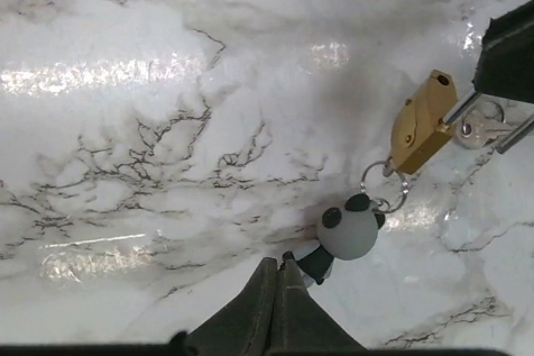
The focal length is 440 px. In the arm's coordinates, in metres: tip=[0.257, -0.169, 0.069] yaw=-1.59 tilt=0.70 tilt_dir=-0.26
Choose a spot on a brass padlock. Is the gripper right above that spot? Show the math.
Brass padlock: at (421, 133)
Spot straight below the gripper: (260, 231)
Error right in the picture ≈ 0.052 m
Error up in the picture ≈ 0.045 m
Picture right, in the arm's axes = (cos(yaw), sin(yaw)) = (cos(-1.59), sin(-1.59)) = (-0.019, -1.000)
Picture up, in the arm's axes = (-sin(yaw), cos(yaw)) = (1.000, -0.019)
Move = error right × picture right + error up × picture up = 0.052 × (-0.019, -1.000) + 0.045 × (1.000, -0.019) = (0.044, -0.053) m
Target = tip + move = (0.257, -0.169) + (0.044, -0.053) = (0.301, -0.222) m
Length of the move = √(0.044² + (-0.053)²) = 0.069 m
Lined up (within 0.02 m)? 0.069 ≥ 0.02, so no
